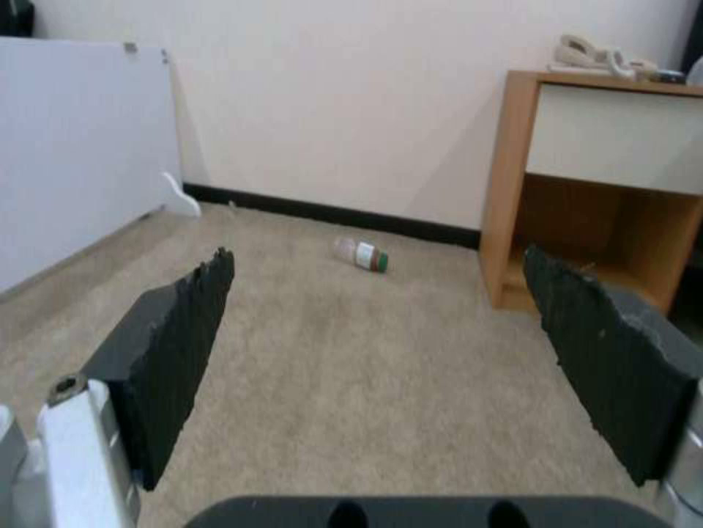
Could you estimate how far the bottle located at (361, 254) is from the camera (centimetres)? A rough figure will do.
103 cm

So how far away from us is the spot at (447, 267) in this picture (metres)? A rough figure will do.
1.09 m

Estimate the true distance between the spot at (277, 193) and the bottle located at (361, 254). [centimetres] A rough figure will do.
44 cm

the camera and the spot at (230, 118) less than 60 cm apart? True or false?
false

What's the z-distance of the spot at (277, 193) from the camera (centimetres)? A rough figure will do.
131 cm

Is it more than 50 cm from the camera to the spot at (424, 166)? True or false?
true

